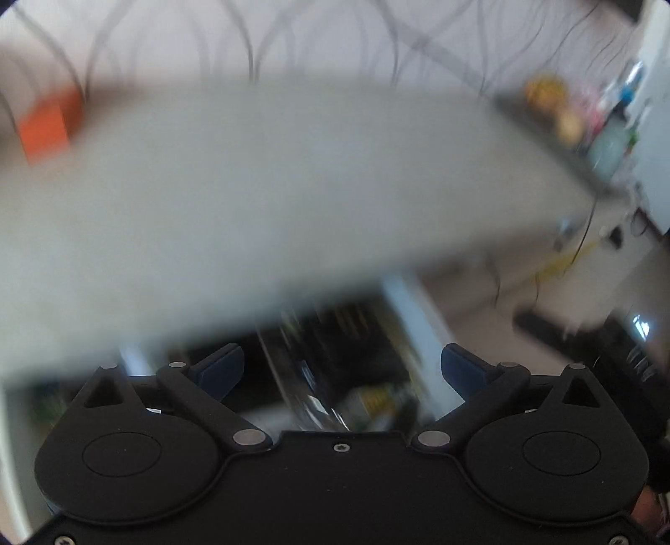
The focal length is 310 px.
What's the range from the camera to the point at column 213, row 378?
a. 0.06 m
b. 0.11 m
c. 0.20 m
b.
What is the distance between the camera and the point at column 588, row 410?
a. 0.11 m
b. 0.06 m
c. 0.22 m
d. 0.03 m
b.
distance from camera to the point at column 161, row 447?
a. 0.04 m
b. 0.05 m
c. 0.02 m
b.
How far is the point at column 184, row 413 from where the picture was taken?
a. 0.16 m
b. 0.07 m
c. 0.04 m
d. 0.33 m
b.
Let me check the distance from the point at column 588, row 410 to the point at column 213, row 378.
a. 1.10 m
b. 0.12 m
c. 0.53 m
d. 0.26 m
b.
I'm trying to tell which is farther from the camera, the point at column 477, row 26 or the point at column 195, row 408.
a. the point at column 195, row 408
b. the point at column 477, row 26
b.
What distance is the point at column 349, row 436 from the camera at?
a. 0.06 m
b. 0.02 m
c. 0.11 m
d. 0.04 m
a.
